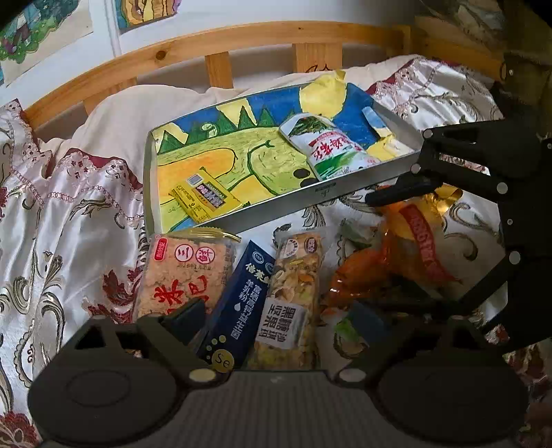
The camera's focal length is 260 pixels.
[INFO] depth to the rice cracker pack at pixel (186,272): 7.8 inches
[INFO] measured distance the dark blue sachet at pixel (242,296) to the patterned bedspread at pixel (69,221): 8.3 inches
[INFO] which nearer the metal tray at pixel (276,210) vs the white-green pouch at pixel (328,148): the metal tray
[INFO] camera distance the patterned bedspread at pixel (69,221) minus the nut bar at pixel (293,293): 1.3 inches
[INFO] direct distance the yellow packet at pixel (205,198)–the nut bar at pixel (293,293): 6.3 inches
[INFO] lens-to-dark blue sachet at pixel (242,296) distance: 7.4 inches
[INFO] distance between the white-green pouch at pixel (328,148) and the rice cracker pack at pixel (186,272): 8.6 inches
